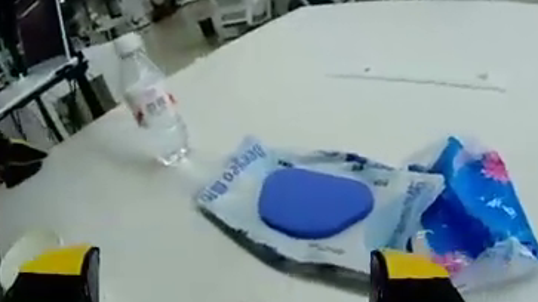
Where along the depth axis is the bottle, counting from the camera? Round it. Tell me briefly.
From the viewpoint of this photo, the bottle is 15 in away.

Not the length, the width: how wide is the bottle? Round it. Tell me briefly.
The breadth of the bottle is about 2 in.

